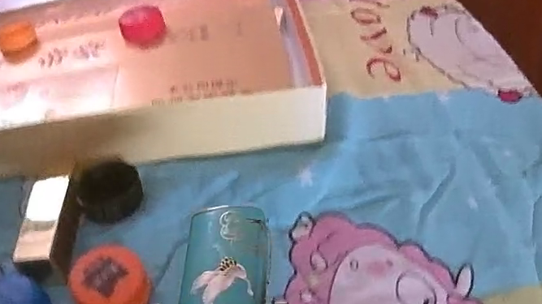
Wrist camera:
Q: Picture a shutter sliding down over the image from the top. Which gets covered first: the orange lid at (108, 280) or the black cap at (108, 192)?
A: the black cap
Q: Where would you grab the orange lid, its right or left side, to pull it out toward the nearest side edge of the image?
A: left
